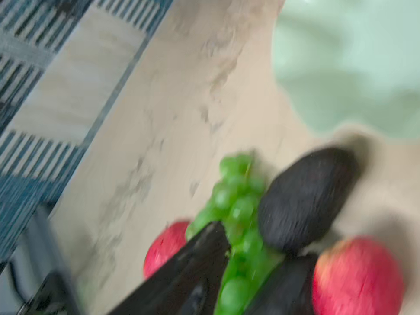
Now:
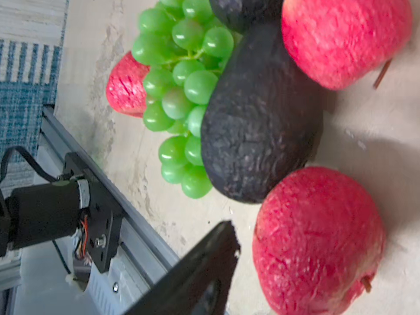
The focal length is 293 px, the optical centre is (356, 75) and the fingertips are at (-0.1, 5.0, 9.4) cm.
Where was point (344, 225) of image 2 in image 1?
out of view
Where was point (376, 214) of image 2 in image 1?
out of view
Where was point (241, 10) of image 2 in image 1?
[282, 248]
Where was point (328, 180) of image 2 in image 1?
out of view
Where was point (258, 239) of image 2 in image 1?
out of view
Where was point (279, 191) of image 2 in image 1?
out of view
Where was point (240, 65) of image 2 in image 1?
[274, 302]
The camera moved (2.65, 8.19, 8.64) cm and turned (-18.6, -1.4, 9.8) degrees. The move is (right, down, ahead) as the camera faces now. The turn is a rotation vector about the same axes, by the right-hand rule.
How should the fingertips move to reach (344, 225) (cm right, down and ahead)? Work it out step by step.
Match in image 1: out of view, so can't triangulate
Depth by eye ≈ 11.3 cm
Right of the camera ≈ -0.5 cm
Down from the camera ≈ 5.4 cm
Offset = (right, down, depth) − fingertips = (-0.5, 5.4, 11.3) − (-0.1, 5.0, 9.4) = (-0.4, 0.4, 1.9) cm
Between the fingers? maybe
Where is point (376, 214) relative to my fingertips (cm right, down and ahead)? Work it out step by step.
Match in image 1: out of view, so can't triangulate
Depth by eye ≈ 13.0 cm
Right of the camera ≈ 0.9 cm
Down from the camera ≈ 5.8 cm
Offset = (right, down, depth) − fingertips = (0.9, 5.8, 13.0) − (-0.1, 5.0, 9.4) = (1.0, 0.8, 3.6) cm
Between the fingers? no
